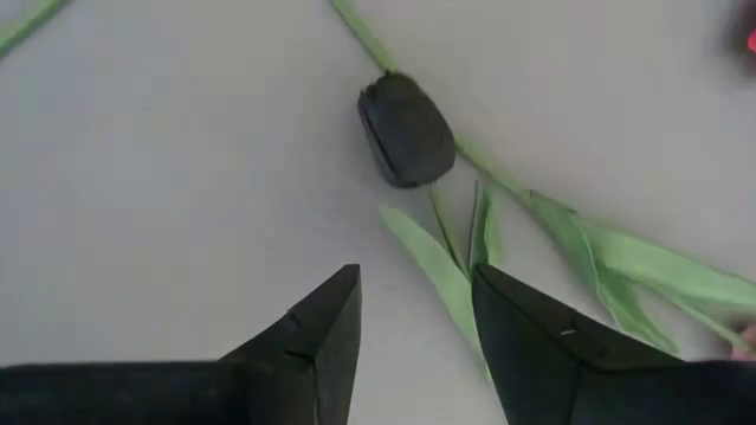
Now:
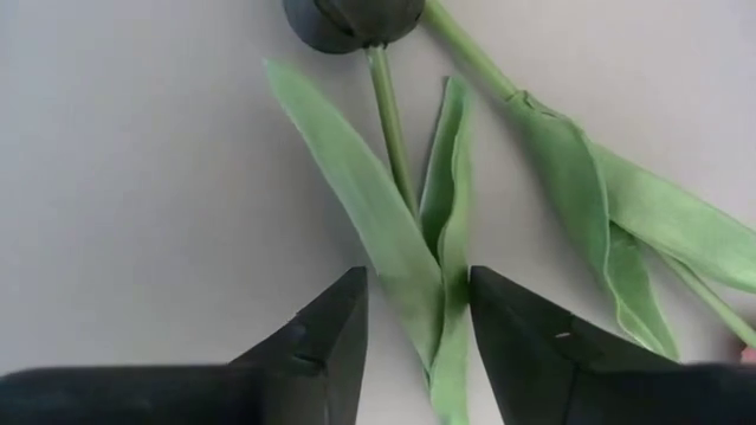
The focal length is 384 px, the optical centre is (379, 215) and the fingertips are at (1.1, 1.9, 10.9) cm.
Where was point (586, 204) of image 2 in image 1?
[578, 252]
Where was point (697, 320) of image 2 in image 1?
[689, 328]
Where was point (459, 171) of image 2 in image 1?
[490, 239]
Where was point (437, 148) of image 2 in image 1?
[479, 229]
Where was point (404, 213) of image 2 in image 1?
[464, 276]
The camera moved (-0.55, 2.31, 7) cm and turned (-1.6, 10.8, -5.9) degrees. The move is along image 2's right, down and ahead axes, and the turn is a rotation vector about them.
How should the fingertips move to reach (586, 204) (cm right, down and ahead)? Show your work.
Match in image 1: (578, 252)
Lens distortion: small
Corrected for the turn = (578, 252) rotated by (1.6, -10.8, 5.9) degrees = (489, 254)
Parallax in x = 489 − 586 = -97 px
Pixels from centre = 489 − 379 = 110 px
Depth = (focal length × move right − pixels from centre × move ahead) ÷ parallax = (384 × (-0.55) − 110 × 7) ÷ (-97) = (-211.2 − 770) ÷ (-97) = -981.2 ÷ (-97) = 10.1 cm
Right of the camera = (x − centre x) × depth ÷ focal length = (586 − 379) × 10.1 ÷ 384 = 5.4 cm
Down from the camera = (y − centre y) × depth ÷ focal length = (204 − 215) × 10.1 ÷ 384 = -0.3 cm
From the fingertips = (right, down, depth) − fingertips = (5.4, -0.3, 10.1) − (1.1, 1.9, 10.9) = (4.3, -2.2, -0.8) cm
Would the fingertips close on that exact spot? no
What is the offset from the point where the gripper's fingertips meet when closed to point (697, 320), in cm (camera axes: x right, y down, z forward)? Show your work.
Match in image 1: (689, 328)
Lens distortion: small
Corrected for the turn = (689, 328) rotated by (1.6, -10.8, 5.9) degrees = (572, 328)
Parallax in x = 572 − 697 = -125 px
Pixels from centre = 572 − 379 = 193 px
Depth = (focal length × move right − pixels from centre × move ahead) ÷ parallax = (384 × (-0.55) − 193 × 7) ÷ (-125) = (-211.2 − 1351) ÷ (-125) = -1562.2 ÷ (-125) = 12.5 cm
Right of the camera ≈ 10.5 cm
Down from the camera ≈ 3.5 cm
From the fingertips = (right, down, depth) − fingertips = (10.5, 3.5, 12.5) − (1.1, 1.9, 10.9) = (9.4, 1.6, 1.6) cm
Would the fingertips close on that exact spot? no
